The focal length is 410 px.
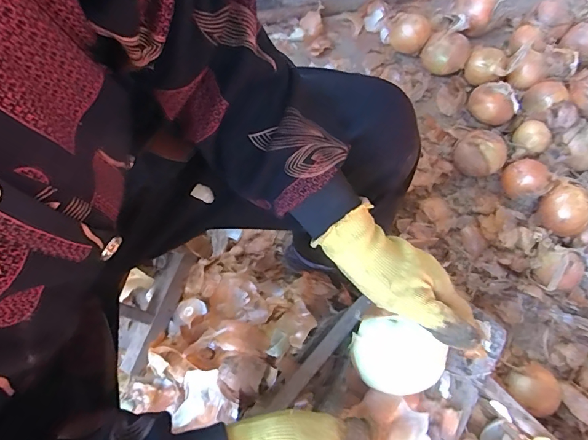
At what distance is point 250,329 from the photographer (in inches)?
24.87

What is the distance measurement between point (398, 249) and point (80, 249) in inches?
8.78

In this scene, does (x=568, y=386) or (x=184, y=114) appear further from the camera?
(x=568, y=386)

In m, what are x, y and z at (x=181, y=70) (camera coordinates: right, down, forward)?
(-0.074, -0.097, 0.264)

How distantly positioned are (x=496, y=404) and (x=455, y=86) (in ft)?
2.06

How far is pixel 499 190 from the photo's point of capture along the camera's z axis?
77.7cm

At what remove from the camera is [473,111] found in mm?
782

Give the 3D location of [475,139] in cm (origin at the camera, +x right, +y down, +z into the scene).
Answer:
(32.4, -14.4, 72.4)

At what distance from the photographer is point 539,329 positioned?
27.54 inches

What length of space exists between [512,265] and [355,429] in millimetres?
522

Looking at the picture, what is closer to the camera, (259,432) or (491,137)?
(259,432)

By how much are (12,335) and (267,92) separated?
20.7 cm

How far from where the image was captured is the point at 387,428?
360 millimetres

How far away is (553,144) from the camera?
75.1 centimetres

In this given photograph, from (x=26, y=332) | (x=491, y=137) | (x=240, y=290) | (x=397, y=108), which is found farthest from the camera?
(x=491, y=137)

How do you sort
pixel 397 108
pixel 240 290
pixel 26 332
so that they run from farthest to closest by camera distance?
pixel 240 290
pixel 397 108
pixel 26 332

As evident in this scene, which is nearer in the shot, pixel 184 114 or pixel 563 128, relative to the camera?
pixel 184 114

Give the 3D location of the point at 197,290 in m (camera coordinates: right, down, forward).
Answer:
(-0.160, 0.118, 0.671)

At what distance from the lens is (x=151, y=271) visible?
680 millimetres

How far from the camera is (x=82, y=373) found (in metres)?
0.32

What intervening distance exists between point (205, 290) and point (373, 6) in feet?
2.18

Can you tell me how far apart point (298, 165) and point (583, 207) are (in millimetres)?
633

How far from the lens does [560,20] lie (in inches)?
32.52
